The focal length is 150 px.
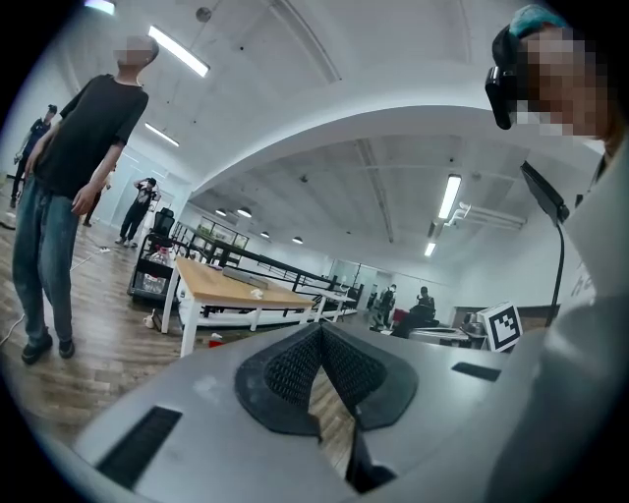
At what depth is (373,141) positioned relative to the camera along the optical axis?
86.42 inches

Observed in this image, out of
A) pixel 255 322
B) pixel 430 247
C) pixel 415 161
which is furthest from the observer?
pixel 430 247

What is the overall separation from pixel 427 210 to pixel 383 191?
4.348 ft

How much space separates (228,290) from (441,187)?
12.718ft

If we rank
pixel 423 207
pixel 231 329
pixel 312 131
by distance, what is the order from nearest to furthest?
pixel 312 131 < pixel 231 329 < pixel 423 207

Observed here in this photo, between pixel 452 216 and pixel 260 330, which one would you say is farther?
pixel 452 216

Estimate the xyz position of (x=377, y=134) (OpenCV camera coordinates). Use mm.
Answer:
(454, -881, 904)

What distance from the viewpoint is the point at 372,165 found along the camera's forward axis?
8.547ft

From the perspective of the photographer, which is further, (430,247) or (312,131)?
(430,247)

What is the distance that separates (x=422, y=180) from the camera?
100.76 inches

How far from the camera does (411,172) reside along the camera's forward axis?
99.05 inches

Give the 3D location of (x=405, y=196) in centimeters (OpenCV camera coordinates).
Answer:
(218.5, -134.0, 326.7)

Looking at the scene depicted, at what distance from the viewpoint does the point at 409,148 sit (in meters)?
2.02

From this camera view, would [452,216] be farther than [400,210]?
No

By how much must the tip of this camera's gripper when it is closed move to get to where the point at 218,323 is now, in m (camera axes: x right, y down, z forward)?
(-1.190, 0.823, 1.370)

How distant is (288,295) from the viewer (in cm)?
145.7

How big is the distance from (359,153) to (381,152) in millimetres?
425

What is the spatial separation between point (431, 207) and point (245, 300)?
14.095ft

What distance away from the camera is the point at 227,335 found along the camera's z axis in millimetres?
1461

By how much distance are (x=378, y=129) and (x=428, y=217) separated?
3791mm

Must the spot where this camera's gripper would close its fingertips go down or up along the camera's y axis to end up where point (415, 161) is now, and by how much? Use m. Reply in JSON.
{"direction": "up", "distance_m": 1.696}

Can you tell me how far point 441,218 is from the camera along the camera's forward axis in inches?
94.74

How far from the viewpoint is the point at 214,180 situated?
2.82 m

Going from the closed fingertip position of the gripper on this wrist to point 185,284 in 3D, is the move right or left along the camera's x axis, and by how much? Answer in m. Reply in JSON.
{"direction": "left", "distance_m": 0.744}

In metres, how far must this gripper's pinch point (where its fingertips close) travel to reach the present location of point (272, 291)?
1.37

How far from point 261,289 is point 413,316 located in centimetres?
159.7

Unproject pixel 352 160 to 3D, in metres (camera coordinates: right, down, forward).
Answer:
(0.772, -2.003, 2.957)
